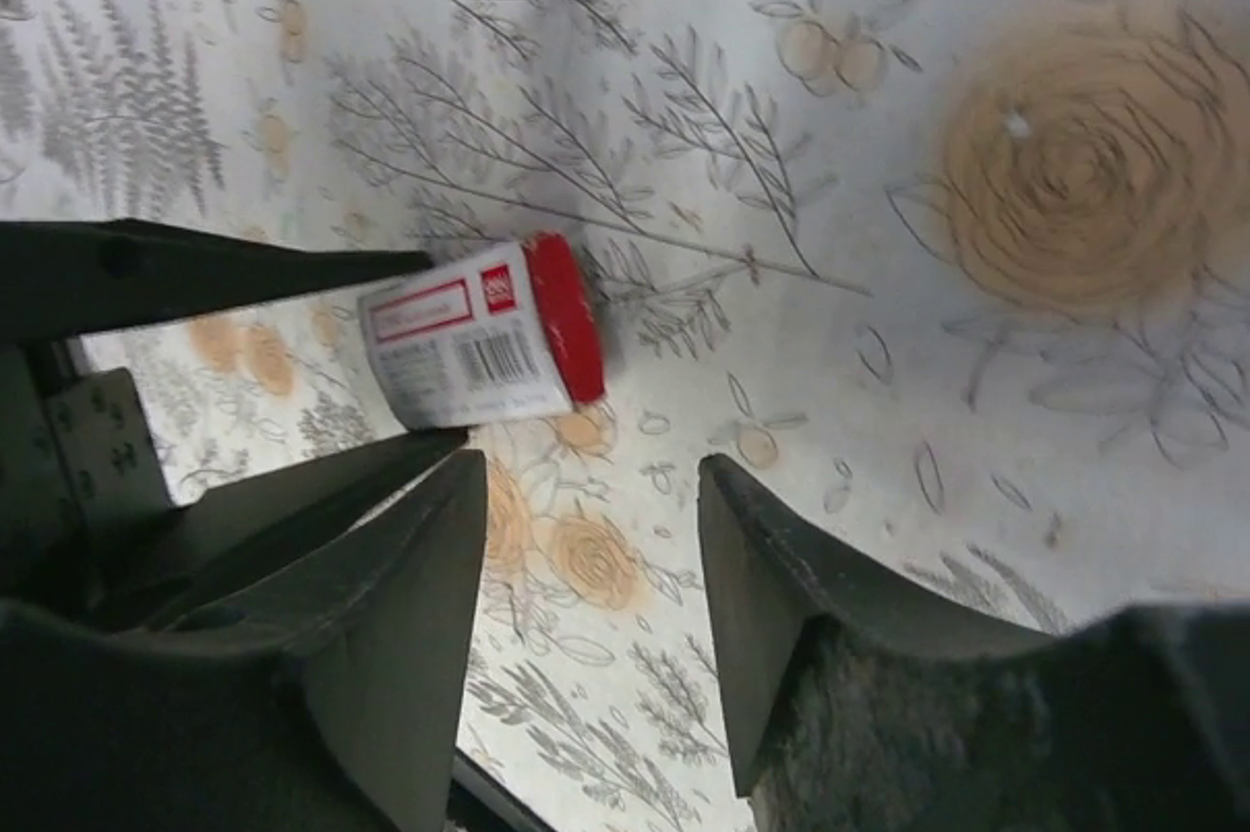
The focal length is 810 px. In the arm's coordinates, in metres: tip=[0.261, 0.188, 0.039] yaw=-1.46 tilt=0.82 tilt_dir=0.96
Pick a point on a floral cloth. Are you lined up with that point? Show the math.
Floral cloth: at (880, 139)
Where the gripper would land if lowered vertically: (695, 407)
Error right in the picture ≈ 0.034 m
Error up in the picture ≈ 0.058 m
Picture right, in the arm's axes = (cos(yaw), sin(yaw)) = (cos(-1.46), sin(-1.46)) = (0.111, -0.994)
Picture up, in the arm's axes = (-sin(yaw), cos(yaw)) = (0.994, 0.111)
Move = error right × picture right + error up × picture up = 0.034 × (0.111, -0.994) + 0.058 × (0.994, 0.111) = (0.061, -0.027) m
Target = tip + move = (0.261, 0.188) + (0.061, -0.027) = (0.322, 0.161) m
Length of the move = √(0.061² + (-0.027)²) = 0.067 m
Lined up (within 0.02 m)? 0.067 ≥ 0.02, so no
